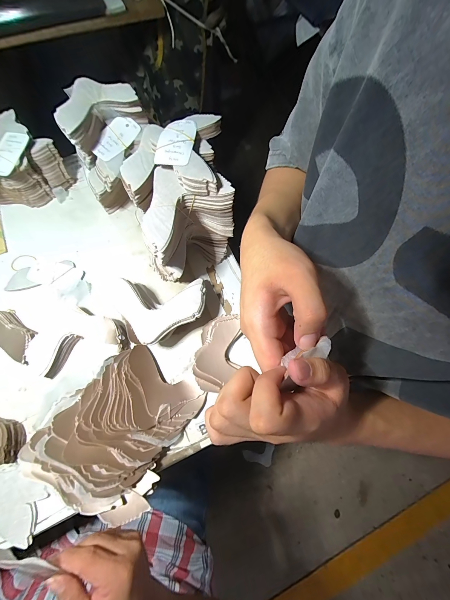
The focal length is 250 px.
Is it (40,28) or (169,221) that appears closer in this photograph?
(169,221)

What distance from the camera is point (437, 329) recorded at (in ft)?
0.618

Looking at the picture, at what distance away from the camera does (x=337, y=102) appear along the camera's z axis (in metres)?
0.215

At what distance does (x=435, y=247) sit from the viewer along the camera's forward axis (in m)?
0.178

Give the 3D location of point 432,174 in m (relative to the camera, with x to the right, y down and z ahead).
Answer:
(0.142, -0.086, 0.168)

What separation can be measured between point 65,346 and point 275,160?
466mm

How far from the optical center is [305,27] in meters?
1.350

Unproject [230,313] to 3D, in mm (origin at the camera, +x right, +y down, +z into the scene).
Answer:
(11, 26, 483)

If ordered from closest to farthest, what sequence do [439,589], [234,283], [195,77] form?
[234,283] → [195,77] → [439,589]

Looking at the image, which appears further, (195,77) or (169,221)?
(195,77)

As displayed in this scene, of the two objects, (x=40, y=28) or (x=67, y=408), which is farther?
(x=40, y=28)

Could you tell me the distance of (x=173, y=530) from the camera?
1.725 ft

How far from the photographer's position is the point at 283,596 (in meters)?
1.047

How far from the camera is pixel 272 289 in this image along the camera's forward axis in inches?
7.48

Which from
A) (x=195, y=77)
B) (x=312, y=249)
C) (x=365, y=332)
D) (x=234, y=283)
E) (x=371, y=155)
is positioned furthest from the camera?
(x=195, y=77)

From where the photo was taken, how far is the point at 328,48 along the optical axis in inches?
8.90

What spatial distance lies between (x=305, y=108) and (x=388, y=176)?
0.514 feet

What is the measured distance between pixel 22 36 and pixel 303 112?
656 millimetres

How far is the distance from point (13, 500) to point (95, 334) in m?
0.273

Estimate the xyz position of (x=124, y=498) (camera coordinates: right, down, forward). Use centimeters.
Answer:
(-14.2, 28.1, 34.9)

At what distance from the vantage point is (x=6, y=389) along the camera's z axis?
1.450 feet

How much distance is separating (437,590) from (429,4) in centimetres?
183.3

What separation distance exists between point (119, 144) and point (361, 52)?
0.420 meters
